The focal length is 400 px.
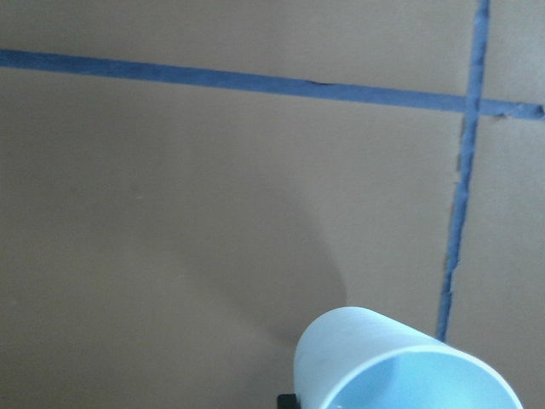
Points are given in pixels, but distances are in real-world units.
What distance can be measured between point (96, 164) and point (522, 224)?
26.5 centimetres

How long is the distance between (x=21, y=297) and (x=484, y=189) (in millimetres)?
287

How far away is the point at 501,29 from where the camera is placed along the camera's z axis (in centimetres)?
24.4

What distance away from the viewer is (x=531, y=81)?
0.812 ft

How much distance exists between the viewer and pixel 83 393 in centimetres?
23.4

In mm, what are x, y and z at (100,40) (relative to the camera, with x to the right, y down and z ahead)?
(-97, -94, 224)

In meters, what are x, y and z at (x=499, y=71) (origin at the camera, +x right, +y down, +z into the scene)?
(0.141, -0.084, 0.245)

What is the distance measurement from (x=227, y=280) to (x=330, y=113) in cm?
11.8

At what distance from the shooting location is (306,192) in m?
0.239

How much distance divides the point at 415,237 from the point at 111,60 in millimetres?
209

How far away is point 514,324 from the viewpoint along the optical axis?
0.257m

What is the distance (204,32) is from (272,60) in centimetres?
4.2

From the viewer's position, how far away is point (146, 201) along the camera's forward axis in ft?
0.759

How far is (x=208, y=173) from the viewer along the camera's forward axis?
0.766 feet

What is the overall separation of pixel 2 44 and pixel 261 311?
0.212 metres

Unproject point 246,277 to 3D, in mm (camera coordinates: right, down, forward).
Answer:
(-16, 43, 239)

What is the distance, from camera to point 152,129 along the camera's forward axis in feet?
0.752

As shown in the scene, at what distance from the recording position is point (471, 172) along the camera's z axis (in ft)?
0.813
